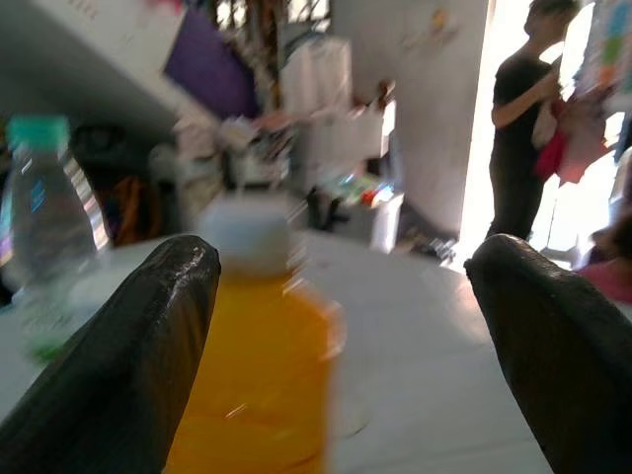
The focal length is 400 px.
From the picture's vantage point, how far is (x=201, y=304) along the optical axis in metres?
0.08

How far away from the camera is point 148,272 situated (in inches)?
2.95

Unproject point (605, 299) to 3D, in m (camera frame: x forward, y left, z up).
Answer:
(0.068, -0.050, -0.011)

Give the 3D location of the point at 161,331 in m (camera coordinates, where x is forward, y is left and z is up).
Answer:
(0.064, 0.025, -0.016)

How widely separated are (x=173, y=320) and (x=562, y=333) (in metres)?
0.07

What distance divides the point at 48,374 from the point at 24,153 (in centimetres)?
25.5

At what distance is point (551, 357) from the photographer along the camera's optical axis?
0.07 metres

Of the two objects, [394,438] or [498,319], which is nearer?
[498,319]

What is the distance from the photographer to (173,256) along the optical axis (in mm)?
82

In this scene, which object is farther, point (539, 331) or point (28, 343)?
point (28, 343)

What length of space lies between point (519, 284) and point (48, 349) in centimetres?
31.1

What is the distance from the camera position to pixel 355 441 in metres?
0.28

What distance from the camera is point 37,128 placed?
0.26m

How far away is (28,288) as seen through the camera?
26.8cm

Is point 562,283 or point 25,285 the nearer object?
point 562,283

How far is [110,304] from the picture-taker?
6.8 centimetres

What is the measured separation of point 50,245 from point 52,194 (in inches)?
1.34

